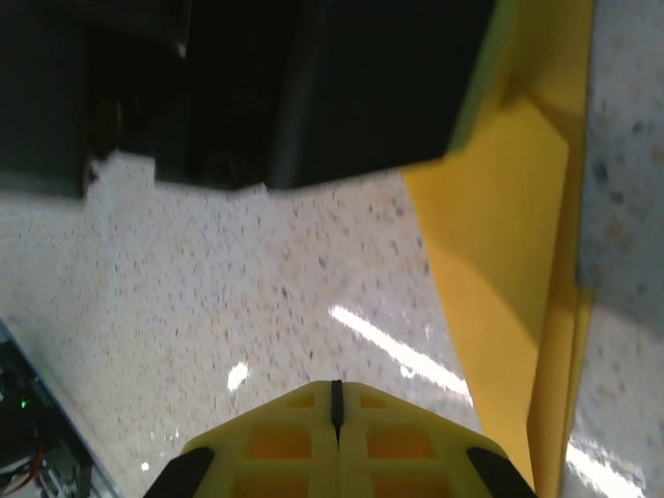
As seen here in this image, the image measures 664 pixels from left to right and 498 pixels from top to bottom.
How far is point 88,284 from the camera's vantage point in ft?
1.000

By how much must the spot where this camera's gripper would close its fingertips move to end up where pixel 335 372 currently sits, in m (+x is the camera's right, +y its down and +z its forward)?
(-0.001, 0.015, 0.076)

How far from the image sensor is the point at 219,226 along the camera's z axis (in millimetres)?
200

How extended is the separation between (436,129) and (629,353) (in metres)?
0.082

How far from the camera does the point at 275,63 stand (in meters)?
0.073

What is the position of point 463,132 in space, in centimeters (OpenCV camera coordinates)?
(2.6, -2.5, 8.2)

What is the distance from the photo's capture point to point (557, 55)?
0.104 meters

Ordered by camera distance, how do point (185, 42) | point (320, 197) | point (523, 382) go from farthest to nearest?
point (320, 197) → point (523, 382) → point (185, 42)

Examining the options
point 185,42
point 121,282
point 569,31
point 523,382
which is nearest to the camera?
point 185,42

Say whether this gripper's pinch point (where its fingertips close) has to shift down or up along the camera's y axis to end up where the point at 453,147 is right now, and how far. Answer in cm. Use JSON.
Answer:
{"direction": "up", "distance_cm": 5.6}

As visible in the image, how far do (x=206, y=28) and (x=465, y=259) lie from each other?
9.7cm

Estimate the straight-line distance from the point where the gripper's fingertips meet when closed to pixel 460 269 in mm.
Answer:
62

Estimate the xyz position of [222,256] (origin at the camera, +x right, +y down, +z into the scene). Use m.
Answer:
(-0.055, 0.002, 0.202)

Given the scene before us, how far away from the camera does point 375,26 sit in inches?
2.63

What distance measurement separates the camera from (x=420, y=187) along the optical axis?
0.439ft

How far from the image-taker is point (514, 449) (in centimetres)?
12.9

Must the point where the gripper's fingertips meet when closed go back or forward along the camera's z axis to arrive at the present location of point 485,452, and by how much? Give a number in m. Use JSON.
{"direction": "back", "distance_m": 0.033}

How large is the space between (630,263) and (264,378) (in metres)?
0.156

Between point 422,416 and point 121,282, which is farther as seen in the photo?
point 121,282

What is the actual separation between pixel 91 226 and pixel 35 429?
245 millimetres

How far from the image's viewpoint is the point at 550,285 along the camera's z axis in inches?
4.53

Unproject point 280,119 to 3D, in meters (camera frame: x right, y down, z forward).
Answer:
(-0.010, -0.024, 0.073)

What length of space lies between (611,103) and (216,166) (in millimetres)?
97

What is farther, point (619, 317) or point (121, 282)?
point (121, 282)

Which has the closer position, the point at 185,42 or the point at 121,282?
the point at 185,42

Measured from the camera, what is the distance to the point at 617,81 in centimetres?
9.9

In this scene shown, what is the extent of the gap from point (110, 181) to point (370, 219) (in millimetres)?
195
